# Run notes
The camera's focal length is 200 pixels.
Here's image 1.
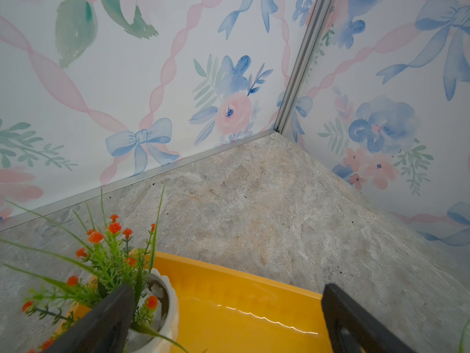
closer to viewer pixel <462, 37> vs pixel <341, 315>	Pixel <341, 315>
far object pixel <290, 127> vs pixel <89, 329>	Pixel <290, 127>
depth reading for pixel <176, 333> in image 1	24.3 cm
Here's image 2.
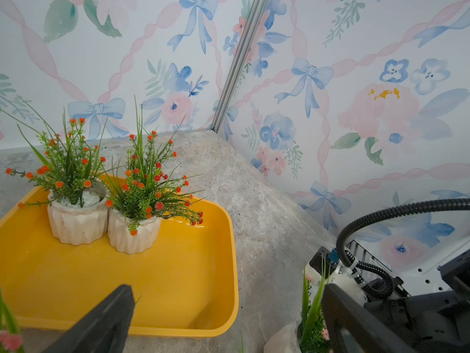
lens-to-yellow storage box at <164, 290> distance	33.8 cm
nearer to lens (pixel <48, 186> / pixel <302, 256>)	Pixel <48, 186>
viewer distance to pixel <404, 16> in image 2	51.7 cm
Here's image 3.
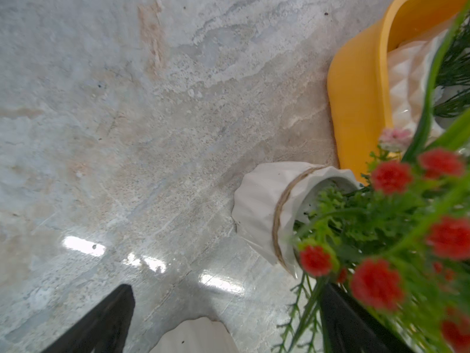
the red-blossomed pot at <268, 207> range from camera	14.4 cm
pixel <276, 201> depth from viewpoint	14.2 cm
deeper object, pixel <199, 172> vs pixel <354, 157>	Pixel <354, 157>
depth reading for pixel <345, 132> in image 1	60.6 cm
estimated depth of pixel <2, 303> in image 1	24.4 cm
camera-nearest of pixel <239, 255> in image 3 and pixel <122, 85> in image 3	Pixel <122, 85> in image 3
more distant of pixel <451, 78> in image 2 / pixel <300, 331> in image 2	Pixel <451, 78> in image 2
